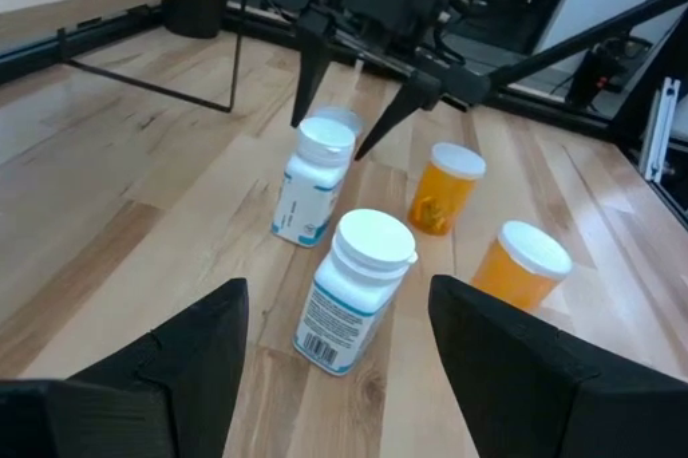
Prompt: If a line-scan sensor read this frame column by column starting from the left edge, which would it capture first, the white bottle at (367, 263) or the white cap at (530, 245)? Format: JSON
Response: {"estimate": "the white bottle"}

Prompt: Trimming the picture from its left side, which would disappear sooner: the white bottle at (367, 263) or the white cap at (530, 245)? Format: JSON
Response: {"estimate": "the white bottle"}

